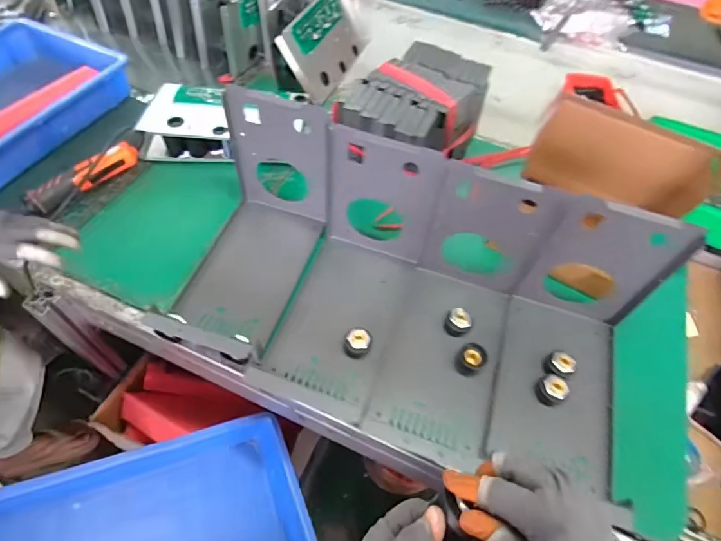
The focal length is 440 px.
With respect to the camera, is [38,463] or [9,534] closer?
[9,534]

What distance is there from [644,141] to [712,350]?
1.278ft

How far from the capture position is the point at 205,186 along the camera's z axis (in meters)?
0.78

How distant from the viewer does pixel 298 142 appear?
2.036 ft

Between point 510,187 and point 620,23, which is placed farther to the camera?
point 620,23

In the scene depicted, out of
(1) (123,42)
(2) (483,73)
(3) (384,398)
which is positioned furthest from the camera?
(1) (123,42)

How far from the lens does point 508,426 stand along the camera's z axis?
56.2 centimetres

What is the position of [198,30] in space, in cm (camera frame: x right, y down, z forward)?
(-32.8, -48.6, 89.7)

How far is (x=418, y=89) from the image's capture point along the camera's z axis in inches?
28.16

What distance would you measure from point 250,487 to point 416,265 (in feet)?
1.44

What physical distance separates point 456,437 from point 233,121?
51.8cm

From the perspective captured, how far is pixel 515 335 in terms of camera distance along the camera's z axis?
629 millimetres

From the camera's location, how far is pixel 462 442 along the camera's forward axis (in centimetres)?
54.9

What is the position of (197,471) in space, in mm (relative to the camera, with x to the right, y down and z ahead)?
(-252, 311, 686)

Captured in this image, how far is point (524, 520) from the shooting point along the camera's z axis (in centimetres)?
28.0

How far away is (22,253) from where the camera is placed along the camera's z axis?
0.54m

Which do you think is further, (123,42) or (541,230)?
(123,42)

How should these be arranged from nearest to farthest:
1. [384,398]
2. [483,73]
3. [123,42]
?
1. [384,398]
2. [483,73]
3. [123,42]

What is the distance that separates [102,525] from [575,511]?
0.61 m

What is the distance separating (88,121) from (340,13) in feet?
1.87

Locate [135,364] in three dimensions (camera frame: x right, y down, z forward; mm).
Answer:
(-445, 187, 876)

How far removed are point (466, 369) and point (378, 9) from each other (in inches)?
40.23

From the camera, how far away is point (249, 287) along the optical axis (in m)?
0.76
